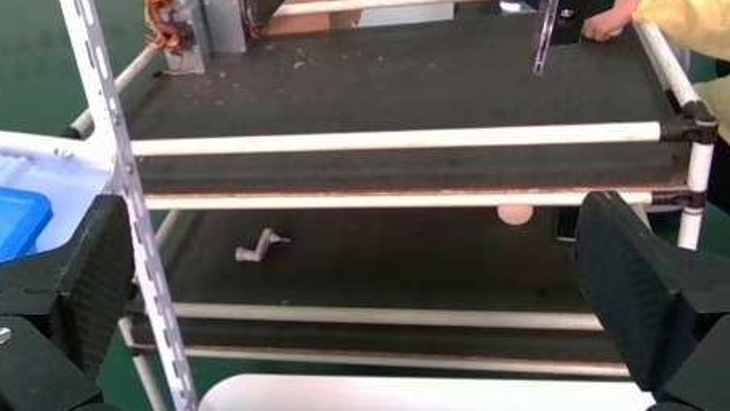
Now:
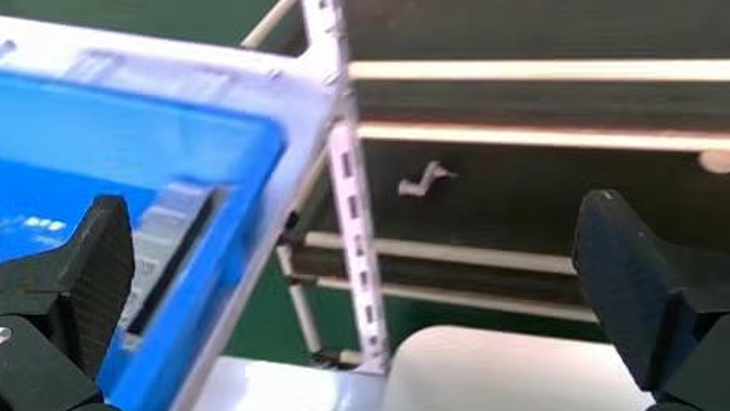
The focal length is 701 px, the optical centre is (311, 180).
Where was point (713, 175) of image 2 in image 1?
[510, 226]
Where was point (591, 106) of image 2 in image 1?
[383, 172]
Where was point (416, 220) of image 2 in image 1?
[251, 285]
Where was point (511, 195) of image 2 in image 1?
[337, 254]
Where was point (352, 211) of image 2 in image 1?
[146, 274]
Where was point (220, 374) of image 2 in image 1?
out of view
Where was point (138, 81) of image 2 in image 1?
out of view
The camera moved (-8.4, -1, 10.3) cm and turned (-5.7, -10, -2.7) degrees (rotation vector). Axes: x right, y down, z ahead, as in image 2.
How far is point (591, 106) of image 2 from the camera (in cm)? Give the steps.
Match in image 1: (383, 172)
Lens distortion: small
With the camera's turn undone = (383, 172) rotated by (5.7, 10, 2.7) degrees = (513, 107)
Parallax in x = 513 - 591 = -78 px
Pixels from centre = 513 - 311 = 202 px
Depth = (focal length * move right - pixels from centre * move ahead) / parallax = (701 * (-8.4) - 202 * 10.3) / (-78) = (-5888.4 - 2080.6) / (-78) = -7969 / (-78) = 102.2 cm
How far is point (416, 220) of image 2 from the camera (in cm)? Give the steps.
Match in image 1: (251, 285)
Lens distortion: small
With the camera's turn undone = (251, 285) rotated by (5.7, 10, 2.7) degrees = (370, 214)
Parallax in x = 370 - 416 = -46 px
Pixels from centre = 370 - 311 = 59 px
Depth = (focal length * move right - pixels from centre * move ahead) / parallax = (701 * (-8.4) - 59 * 10.3) / (-46) = (-5888.4 - 607.7) / (-46) = -6496.1 / (-46) = 141.2 cm
